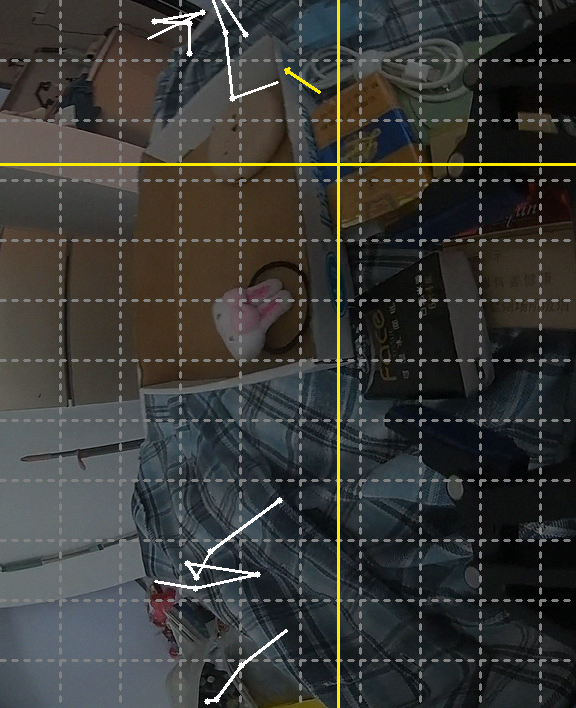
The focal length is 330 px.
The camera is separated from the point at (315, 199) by 14.8 cm.
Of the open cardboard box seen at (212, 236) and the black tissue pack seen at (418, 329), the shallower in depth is the black tissue pack.
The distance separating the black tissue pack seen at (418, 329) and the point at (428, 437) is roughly 3.9 cm.
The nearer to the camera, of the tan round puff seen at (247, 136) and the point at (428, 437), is the point at (428, 437).
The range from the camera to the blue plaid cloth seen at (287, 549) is 17.4 cm.
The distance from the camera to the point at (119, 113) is 96.5 cm.
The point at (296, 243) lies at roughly 19.1 cm from the camera.
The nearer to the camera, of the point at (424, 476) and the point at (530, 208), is the point at (530, 208).
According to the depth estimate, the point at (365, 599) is 14.4 cm from the camera.
